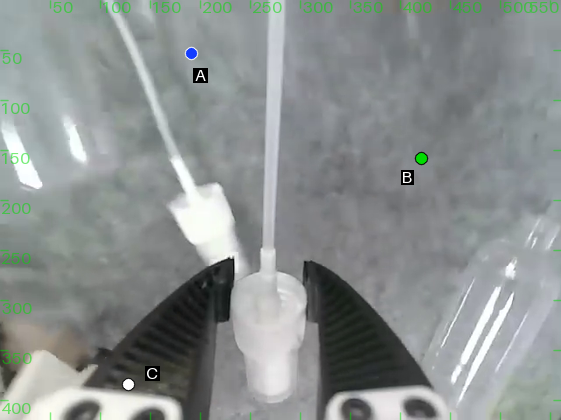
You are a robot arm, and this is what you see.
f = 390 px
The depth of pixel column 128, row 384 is 7.9 centimeters.
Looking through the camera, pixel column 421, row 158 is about 19.5 centimeters away.
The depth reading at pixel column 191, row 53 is 16.5 centimeters.
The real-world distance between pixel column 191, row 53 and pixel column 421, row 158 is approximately 11.7 centimeters.
